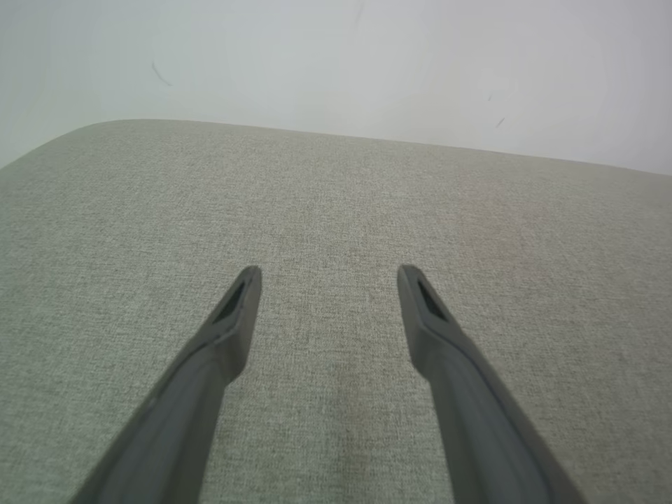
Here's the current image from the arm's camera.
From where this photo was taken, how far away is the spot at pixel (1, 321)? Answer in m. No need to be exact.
0.17 meters, roughly.

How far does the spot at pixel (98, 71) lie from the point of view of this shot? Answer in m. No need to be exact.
It's about 0.52 meters away.

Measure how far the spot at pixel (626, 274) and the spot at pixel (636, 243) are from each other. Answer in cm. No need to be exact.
I get 5 centimeters.

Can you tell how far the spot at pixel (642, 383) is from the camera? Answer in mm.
Approximately 178 millimeters.

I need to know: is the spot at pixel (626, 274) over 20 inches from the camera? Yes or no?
no

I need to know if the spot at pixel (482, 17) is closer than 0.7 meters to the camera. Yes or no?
yes

